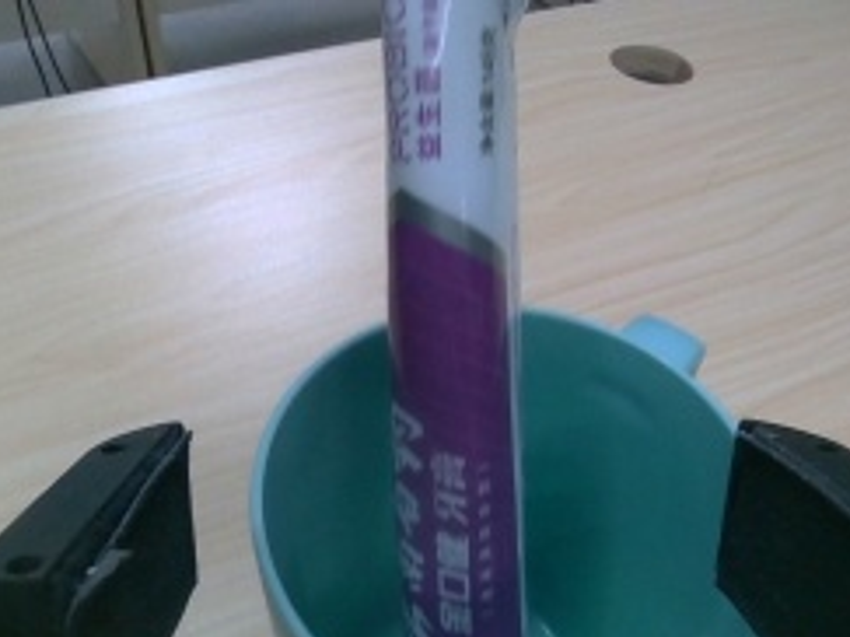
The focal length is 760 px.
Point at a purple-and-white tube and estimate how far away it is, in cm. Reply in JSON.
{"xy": [449, 36], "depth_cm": 10.5}
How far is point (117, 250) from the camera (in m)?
0.306
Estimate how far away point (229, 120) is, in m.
0.373
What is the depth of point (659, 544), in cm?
15.5
